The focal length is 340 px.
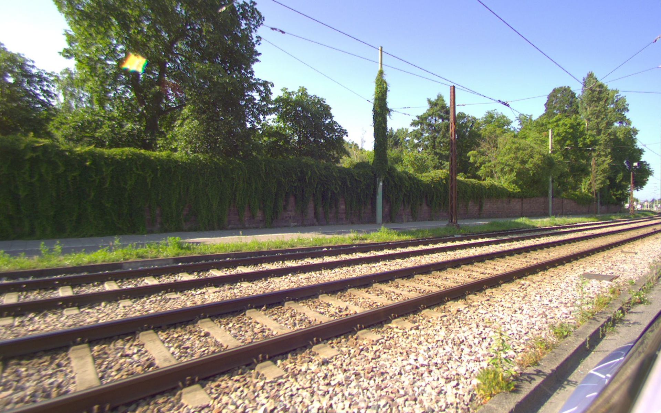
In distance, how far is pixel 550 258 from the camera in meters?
9.76

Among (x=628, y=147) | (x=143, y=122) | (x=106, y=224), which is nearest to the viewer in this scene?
(x=106, y=224)

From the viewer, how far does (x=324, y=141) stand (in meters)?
22.7

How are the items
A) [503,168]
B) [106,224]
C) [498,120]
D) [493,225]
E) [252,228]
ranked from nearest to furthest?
[106,224] → [252,228] → [493,225] → [503,168] → [498,120]

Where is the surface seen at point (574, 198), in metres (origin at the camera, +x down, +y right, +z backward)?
(-0.57, 36.26, -49.89)

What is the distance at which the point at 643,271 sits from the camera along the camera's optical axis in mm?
7523

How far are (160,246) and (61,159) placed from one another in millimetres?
5304

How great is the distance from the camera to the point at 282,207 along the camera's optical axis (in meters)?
16.4

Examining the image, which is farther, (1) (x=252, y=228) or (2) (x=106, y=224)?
(1) (x=252, y=228)

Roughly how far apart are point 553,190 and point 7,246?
160 ft

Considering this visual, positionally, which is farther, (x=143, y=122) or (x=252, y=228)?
(x=143, y=122)

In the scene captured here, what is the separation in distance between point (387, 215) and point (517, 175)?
2125 centimetres

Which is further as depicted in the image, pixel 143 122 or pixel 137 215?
pixel 143 122

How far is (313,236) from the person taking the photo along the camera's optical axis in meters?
11.6

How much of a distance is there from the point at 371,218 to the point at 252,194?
825cm

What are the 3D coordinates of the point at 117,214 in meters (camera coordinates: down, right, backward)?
(0.40, -7.28, -11.95)

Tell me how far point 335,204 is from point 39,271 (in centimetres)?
1382

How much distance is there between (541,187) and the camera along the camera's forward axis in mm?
40484

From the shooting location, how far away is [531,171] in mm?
36171

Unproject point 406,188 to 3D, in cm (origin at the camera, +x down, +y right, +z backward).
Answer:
(-91, 530, -2255)

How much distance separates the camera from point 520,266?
8.40 metres

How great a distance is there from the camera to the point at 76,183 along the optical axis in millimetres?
11012

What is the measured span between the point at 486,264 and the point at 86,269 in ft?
29.4
